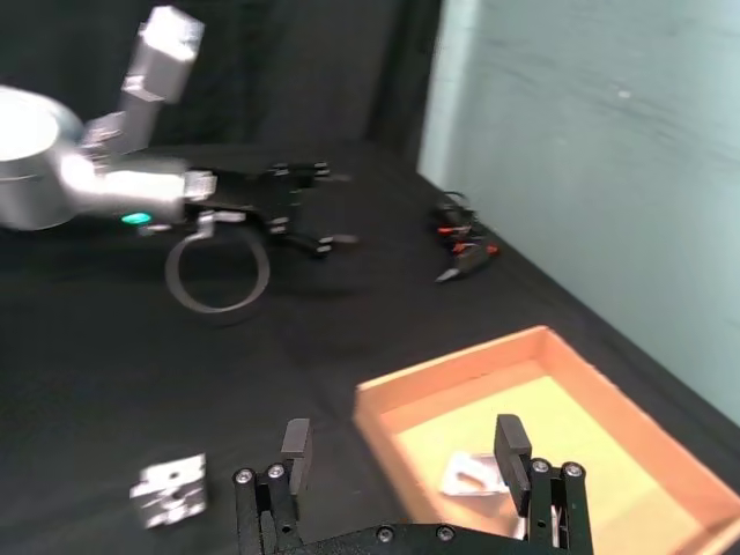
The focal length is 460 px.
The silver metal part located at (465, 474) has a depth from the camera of 338 mm.
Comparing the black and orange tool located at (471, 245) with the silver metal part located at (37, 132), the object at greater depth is the black and orange tool.
